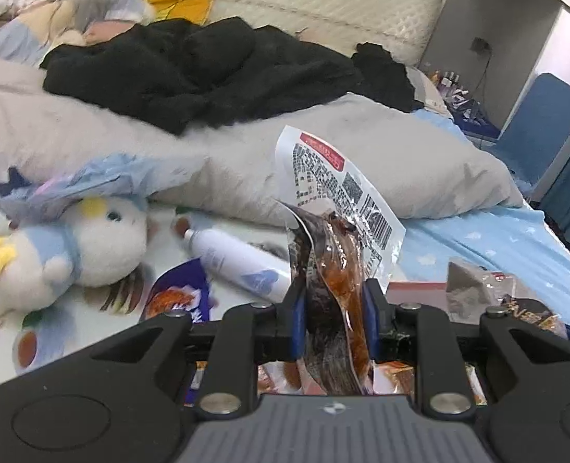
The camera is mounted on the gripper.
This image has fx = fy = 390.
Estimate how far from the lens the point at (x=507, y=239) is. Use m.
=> Around 0.854 m.
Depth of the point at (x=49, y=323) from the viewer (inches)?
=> 16.8 in from the camera.
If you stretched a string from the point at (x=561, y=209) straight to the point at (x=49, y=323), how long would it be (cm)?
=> Best guess: 272.4 cm.
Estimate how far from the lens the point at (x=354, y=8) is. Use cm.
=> That's 168.2 cm.
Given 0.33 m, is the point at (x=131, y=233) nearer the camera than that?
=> no
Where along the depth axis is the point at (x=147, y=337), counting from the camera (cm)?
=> About 8.9 cm from the camera.
